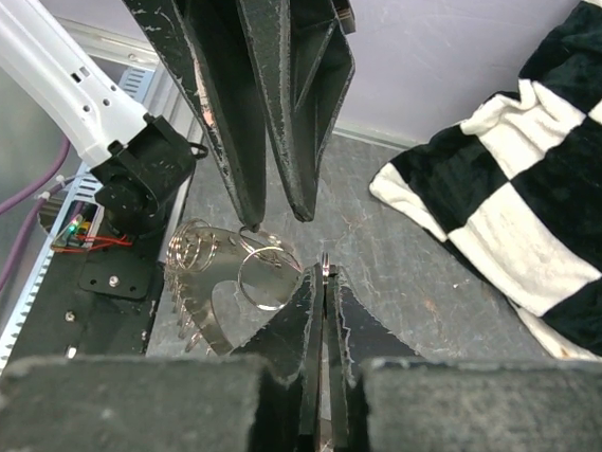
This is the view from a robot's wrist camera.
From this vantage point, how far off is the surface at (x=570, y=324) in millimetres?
579
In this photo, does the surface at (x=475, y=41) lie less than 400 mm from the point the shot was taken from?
No
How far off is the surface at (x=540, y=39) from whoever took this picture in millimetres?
640
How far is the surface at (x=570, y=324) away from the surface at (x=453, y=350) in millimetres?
163
